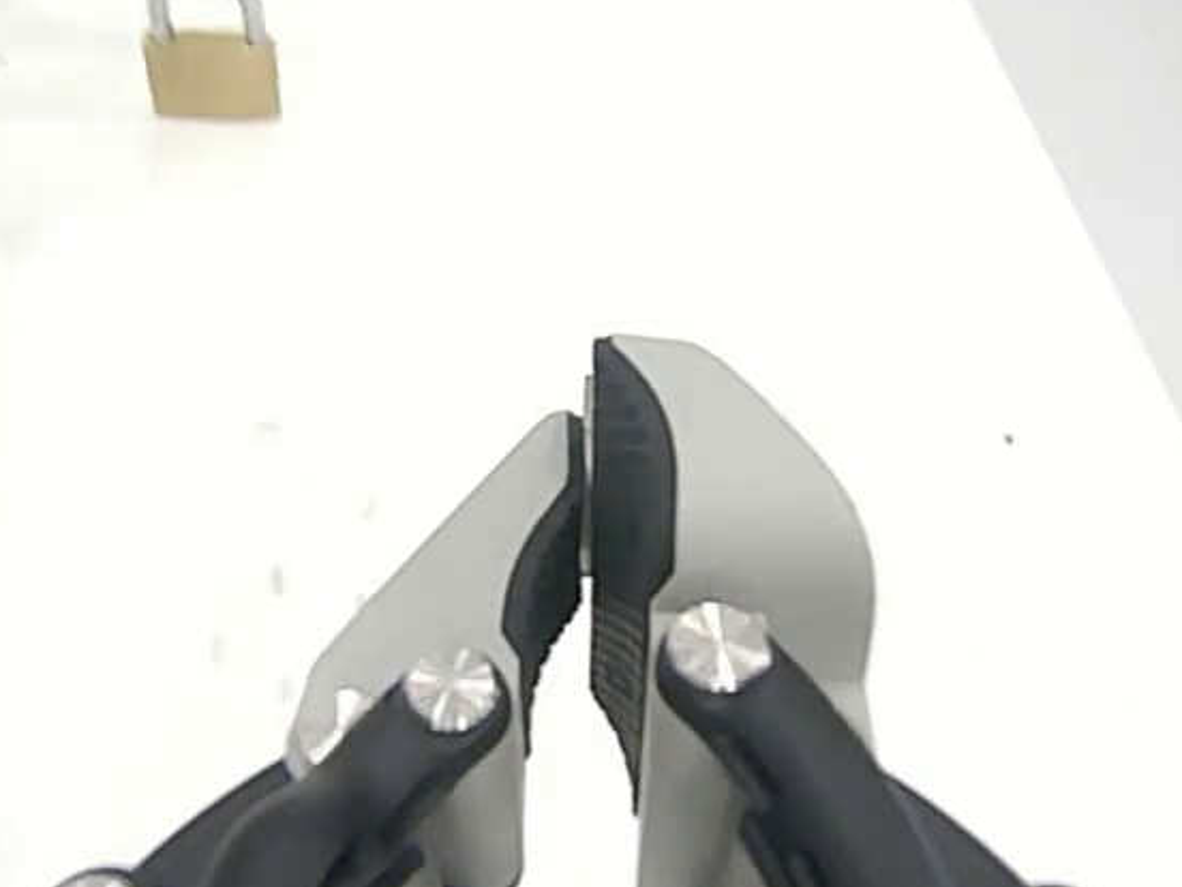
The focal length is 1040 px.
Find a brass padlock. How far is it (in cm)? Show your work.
Position in the image: (204, 76)
Opposite edges: (146, 37), (268, 37)
Size in pixels = 268 − 146 = 122 px
Physical size ≈ 4.3 cm
Depth = focal length × physical size / size in pixels = 1040 × 4.3 / 122 = 36.7 cm
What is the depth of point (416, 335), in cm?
33.8
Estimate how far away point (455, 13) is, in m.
0.431
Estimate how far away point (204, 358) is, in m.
0.322
